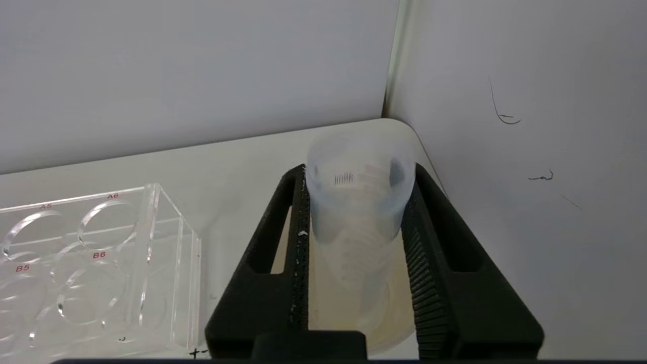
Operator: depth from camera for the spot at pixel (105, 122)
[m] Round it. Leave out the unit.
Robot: 0.28
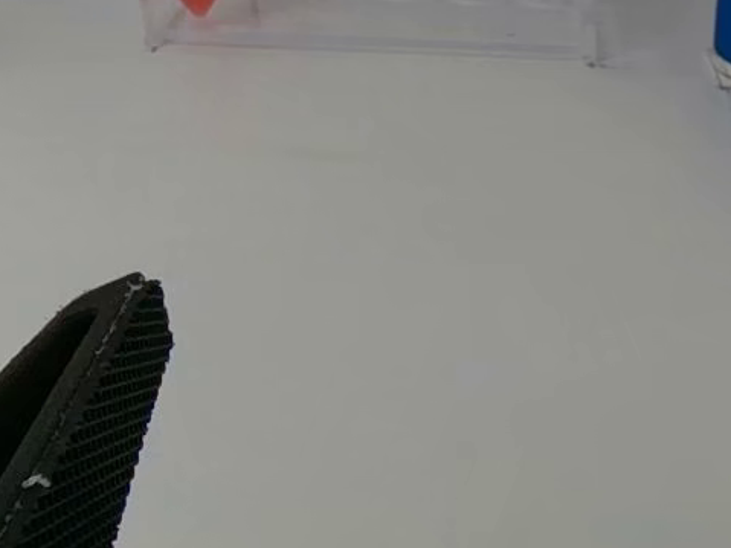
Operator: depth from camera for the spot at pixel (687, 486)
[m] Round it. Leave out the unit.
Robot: 0.28
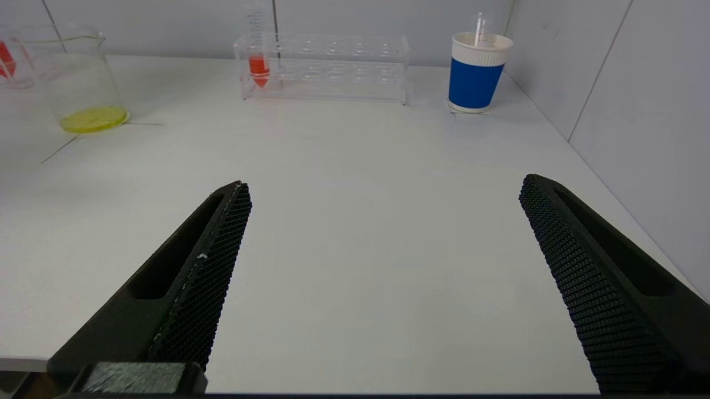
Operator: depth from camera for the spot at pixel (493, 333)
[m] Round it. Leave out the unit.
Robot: 0.24
